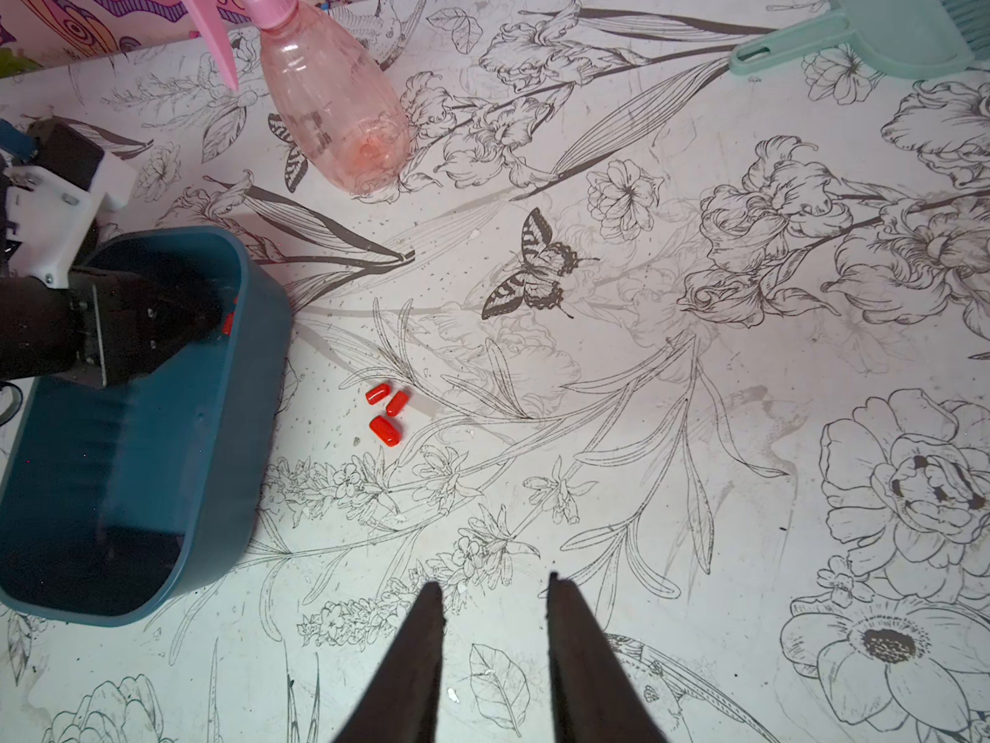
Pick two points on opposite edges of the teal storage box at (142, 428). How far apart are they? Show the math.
Real size ≈ 17.0 cm
Opposite edges: (31, 393), (264, 466)
Size in pixels = √((264 - 31)² + (466 - 393)²) = 244 px
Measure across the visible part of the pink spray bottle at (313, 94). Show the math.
Real size ≈ 7.5 cm
Opposite edges: (280, 113), (374, 61)
Size in pixels = √((374 - 280)² + (113 - 61)²) = 107 px
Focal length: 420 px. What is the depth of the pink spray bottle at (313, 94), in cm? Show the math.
Distance from the camera = focal length × real size / size in pixels = 420 × 7.5 / 107 = 29.4 cm
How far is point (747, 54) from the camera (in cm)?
31.9
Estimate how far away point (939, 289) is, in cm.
25.3
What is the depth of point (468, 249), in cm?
33.0
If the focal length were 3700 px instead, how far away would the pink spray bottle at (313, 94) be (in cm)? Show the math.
Distance from the camera = focal length × real size / size in pixels = 3700 × 7.5 / 107 = 259.3 cm
